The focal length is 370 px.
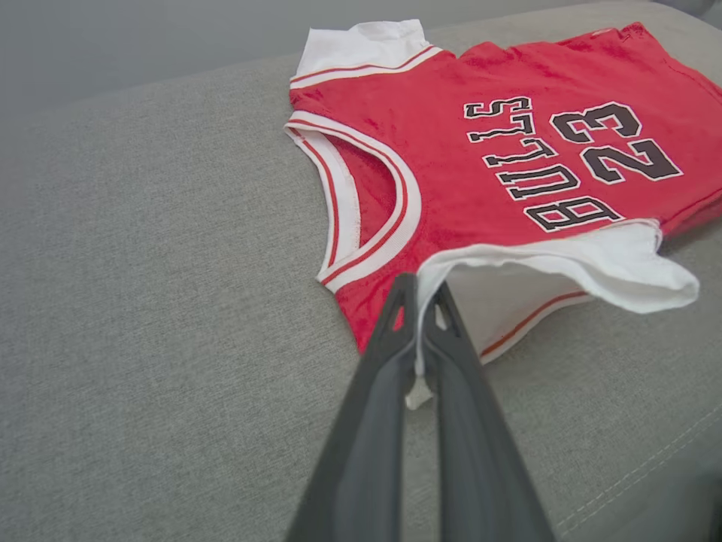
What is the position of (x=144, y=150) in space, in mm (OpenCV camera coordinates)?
(-174, -97, 310)

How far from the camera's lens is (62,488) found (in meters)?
0.188

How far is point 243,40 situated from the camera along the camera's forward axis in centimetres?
58.8

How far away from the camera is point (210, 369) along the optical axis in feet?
0.695

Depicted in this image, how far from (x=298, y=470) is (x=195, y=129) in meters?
0.278

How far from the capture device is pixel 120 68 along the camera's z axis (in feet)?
1.791

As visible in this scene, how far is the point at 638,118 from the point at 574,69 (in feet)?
0.294

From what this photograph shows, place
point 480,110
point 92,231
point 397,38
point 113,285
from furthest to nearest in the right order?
point 397,38 → point 480,110 → point 92,231 → point 113,285

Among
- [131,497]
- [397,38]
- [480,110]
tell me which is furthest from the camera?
[397,38]

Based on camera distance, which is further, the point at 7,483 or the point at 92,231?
the point at 92,231

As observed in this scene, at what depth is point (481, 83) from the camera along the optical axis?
332 mm

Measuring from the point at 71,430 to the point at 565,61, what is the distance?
49.6 cm

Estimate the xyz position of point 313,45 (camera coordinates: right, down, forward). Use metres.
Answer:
(-0.045, -0.213, 0.345)

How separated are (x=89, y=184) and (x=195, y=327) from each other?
162mm

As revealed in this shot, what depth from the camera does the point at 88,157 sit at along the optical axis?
0.312 m

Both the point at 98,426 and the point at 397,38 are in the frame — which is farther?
the point at 397,38

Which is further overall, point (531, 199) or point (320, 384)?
point (531, 199)

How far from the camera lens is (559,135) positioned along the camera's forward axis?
0.289 m

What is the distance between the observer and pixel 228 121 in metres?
0.325

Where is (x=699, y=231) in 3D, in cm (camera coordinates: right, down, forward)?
(25.6, -3.0, 24.4)

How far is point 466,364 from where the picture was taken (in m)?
0.072

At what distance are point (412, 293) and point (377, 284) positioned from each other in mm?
131

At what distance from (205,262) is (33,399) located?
4.39 inches
